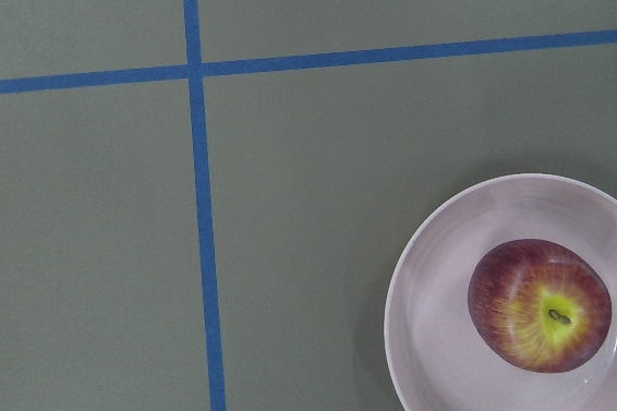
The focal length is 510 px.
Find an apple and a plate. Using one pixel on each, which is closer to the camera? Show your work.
Apple: pixel (539, 303), depth: about 29.1 cm
Plate: pixel (447, 373), depth: about 35.1 cm
Compare the depths: 29.1 < 35.1
Closer: apple
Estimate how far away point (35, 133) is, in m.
0.363
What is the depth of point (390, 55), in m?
0.378
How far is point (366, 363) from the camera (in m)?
0.355
